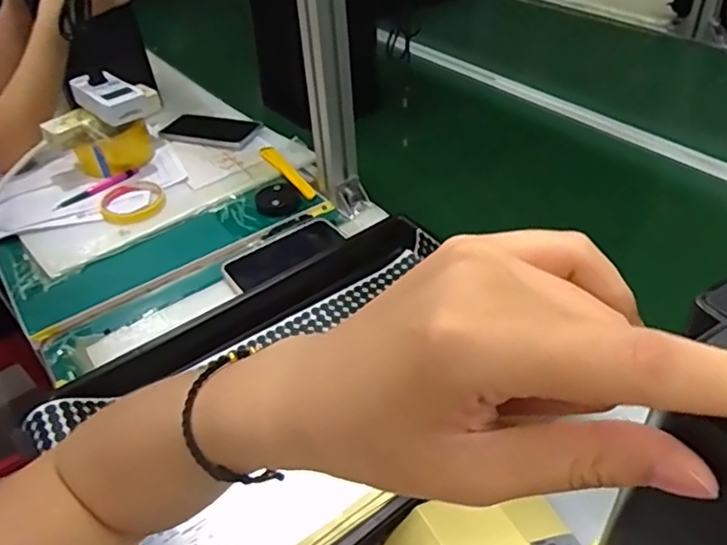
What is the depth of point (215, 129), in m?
1.006
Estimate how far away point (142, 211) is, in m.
0.846
